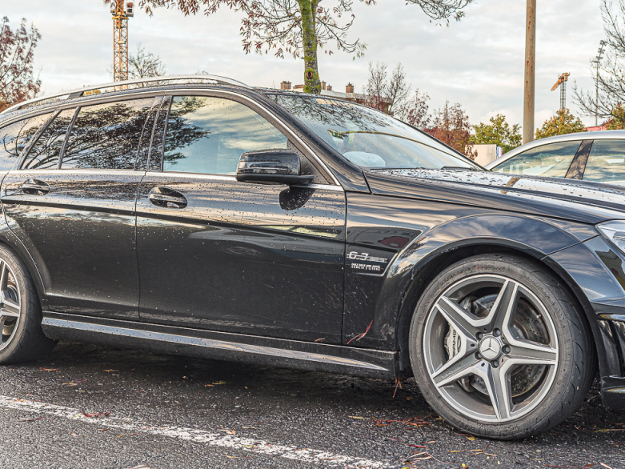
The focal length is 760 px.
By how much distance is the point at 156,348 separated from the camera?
4.23 metres

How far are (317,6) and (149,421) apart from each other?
7.79 m

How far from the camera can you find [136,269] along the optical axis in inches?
168

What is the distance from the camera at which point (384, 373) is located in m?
3.51

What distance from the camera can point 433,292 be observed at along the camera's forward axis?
3376 millimetres

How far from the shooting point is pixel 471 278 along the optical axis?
3295 mm

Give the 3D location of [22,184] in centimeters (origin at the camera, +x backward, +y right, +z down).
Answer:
(-487, -181, -31)

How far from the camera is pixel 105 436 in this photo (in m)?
3.46

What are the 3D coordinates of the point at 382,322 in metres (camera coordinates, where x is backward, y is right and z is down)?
(-3.50, 0.33, 0.41)

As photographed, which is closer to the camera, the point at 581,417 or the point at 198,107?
the point at 581,417

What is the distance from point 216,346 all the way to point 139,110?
155 centimetres

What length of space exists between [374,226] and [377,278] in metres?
0.25

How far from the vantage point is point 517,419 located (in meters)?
3.18

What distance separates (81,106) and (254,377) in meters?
2.04

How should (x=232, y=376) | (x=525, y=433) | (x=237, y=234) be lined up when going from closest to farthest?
(x=525, y=433)
(x=237, y=234)
(x=232, y=376)

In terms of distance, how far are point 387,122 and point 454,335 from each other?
1.72 metres

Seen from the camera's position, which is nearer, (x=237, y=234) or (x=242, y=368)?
(x=237, y=234)

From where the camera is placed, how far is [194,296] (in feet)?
13.3

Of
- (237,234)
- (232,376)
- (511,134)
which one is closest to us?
(237,234)

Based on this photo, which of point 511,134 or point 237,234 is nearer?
point 237,234

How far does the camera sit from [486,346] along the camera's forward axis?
129 inches

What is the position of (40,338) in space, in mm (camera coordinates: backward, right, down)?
(-4835, -1694, 648)

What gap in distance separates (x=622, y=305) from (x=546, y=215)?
492mm
